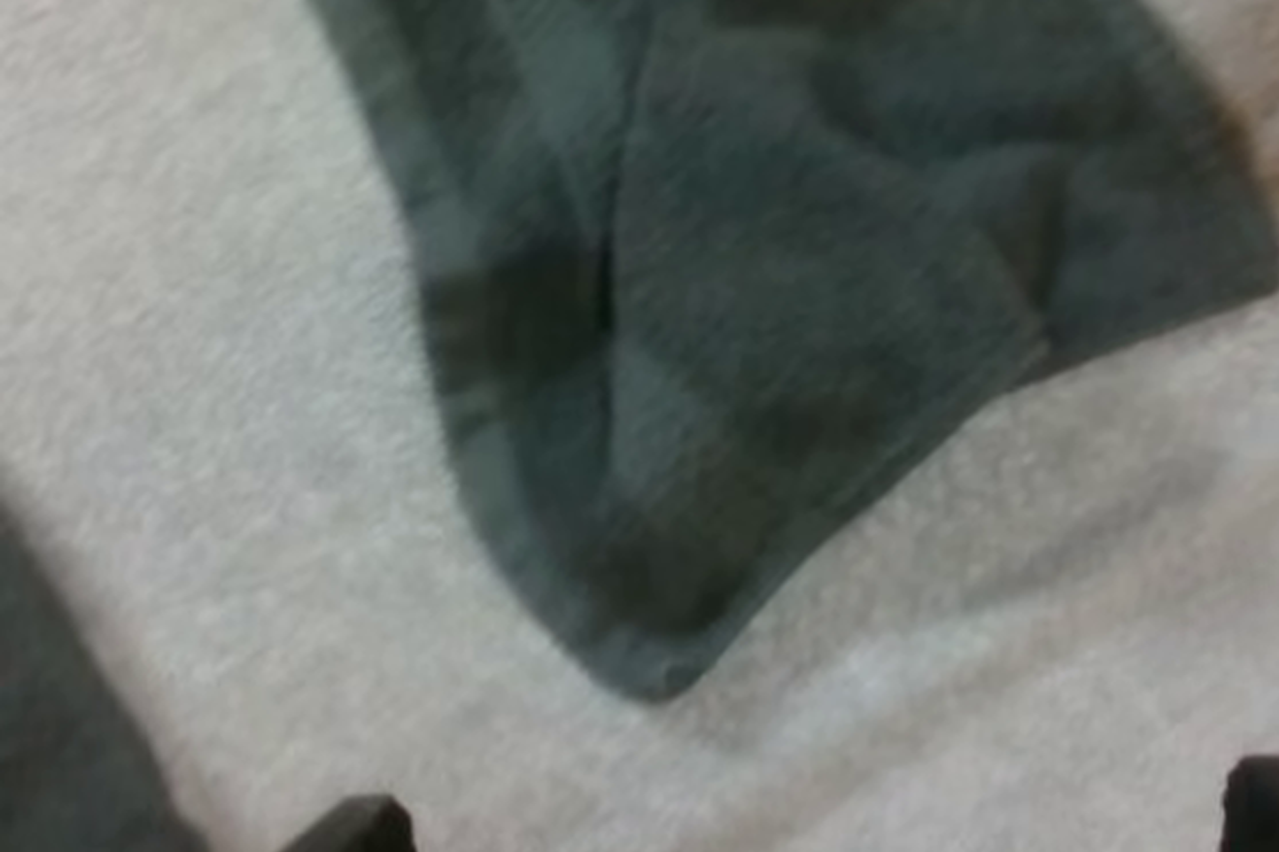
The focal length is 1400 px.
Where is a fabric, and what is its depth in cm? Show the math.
Position in the image: (752, 214)
Edges: (428, 342), (1213, 107)
Span in pixels = √((1213 - 428)² + (342 - 107)²) = 819 px
Actual span ≈ 22.0 cm
Distance = focal length × actual span / span in pixels = 1400 × 22.0 / 819 = 37.6 cm
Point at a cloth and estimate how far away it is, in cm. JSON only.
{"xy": [95, 837], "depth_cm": 29.4}
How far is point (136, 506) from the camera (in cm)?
33.8
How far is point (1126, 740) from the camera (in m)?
0.335
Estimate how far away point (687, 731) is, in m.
0.329
